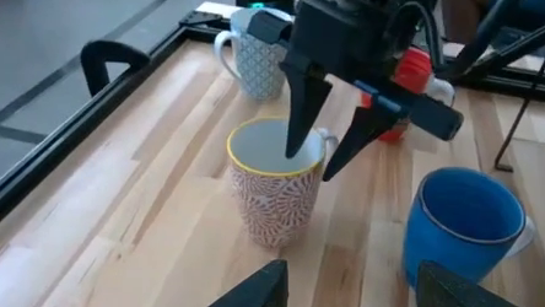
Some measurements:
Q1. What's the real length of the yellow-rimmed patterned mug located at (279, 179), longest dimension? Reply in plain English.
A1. The physical length of the yellow-rimmed patterned mug located at (279, 179) comes to roughly 0.122 m.

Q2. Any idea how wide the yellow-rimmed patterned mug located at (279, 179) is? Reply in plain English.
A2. The physical width of the yellow-rimmed patterned mug located at (279, 179) comes out to 0.077 m.

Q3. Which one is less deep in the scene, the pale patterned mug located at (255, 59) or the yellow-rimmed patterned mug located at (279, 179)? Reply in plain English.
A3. Between the pale patterned mug located at (255, 59) and the yellow-rimmed patterned mug located at (279, 179), the one that comes first in depth is the yellow-rimmed patterned mug.

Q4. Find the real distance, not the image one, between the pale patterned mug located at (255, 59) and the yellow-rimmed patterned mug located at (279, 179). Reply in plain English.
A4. A string stretched from the pale patterned mug located at (255, 59) to the yellow-rimmed patterned mug located at (279, 179) would measure 0.281 m.

